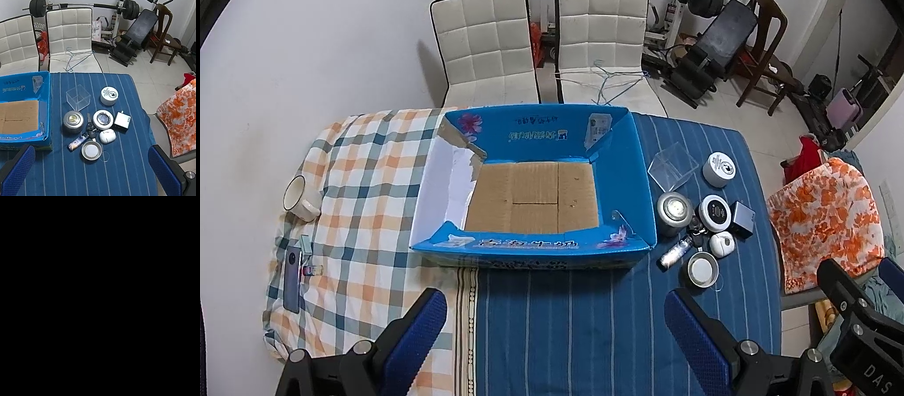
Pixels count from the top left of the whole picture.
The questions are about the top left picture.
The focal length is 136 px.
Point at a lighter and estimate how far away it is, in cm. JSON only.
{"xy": [77, 143], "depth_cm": 43.9}
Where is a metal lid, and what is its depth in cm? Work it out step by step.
Location: (92, 151)
Endpoints: (84, 158), (98, 143)
Size in pixels = sqrt((98 - 84)^2 + (158 - 143)^2) = 21 px
Actual size ≈ 6.5 cm
Distance = focal length * actual size / size in pixels = 136 * 6.5 / 21 = 42.1 cm
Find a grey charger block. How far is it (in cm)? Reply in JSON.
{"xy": [122, 125], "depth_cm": 46.7}
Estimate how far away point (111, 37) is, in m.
2.050
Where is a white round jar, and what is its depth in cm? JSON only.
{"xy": [109, 95], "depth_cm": 52.1}
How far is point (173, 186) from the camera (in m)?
0.065
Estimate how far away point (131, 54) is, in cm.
164.8
